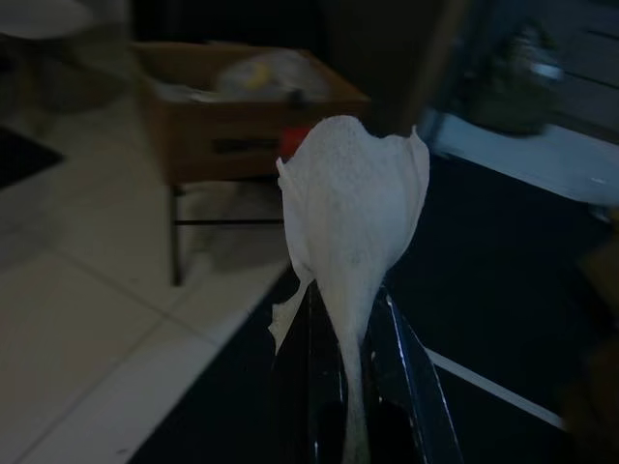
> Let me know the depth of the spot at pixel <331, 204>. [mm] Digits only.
86
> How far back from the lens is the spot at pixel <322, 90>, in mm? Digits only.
878
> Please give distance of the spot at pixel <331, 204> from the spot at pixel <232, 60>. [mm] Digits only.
990
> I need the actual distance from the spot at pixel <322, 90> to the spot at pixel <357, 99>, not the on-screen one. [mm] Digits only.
84
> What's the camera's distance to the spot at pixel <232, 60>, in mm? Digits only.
965
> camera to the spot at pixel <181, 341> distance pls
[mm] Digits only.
962
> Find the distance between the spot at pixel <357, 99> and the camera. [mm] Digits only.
900
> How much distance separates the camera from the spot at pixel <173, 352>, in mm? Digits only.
940
